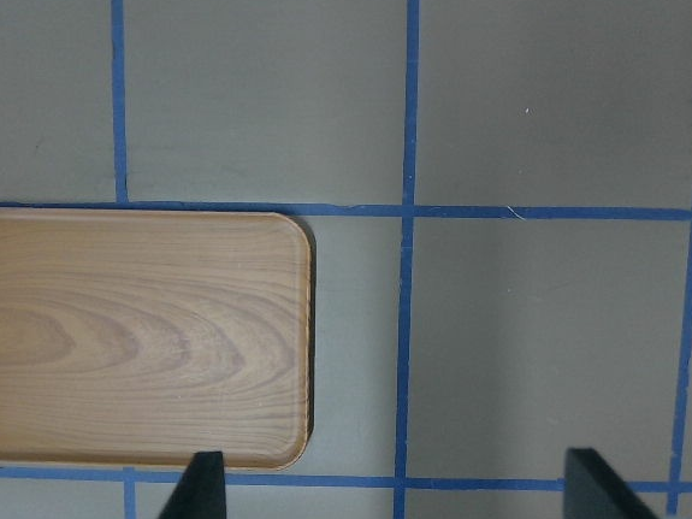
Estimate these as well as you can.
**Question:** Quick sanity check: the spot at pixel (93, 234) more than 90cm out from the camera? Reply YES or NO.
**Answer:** NO

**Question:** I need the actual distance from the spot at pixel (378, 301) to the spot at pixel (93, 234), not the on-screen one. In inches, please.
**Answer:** 9.9in

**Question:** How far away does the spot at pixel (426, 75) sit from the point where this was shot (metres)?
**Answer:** 0.460m

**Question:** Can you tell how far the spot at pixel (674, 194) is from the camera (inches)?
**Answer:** 18.3in

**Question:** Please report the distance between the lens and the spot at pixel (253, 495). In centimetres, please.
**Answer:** 50.1cm

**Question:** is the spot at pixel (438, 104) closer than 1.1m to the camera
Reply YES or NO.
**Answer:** YES

